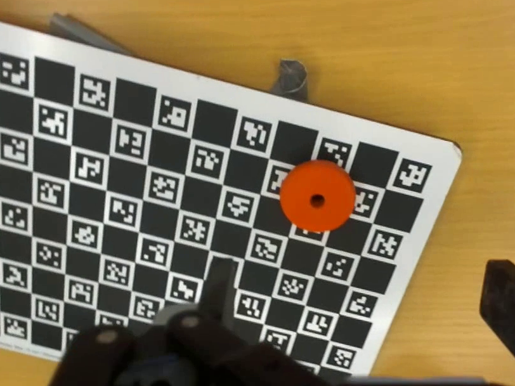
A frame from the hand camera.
the orange disc at x=316, y=193 z distance from camera: 226mm
grip width for the orange disc at x=316, y=193: 37mm
the checkered board distance from lens: 244mm
Euclidean distance the checkered board at x=82, y=166 to the orange disc at x=316, y=193: 123mm
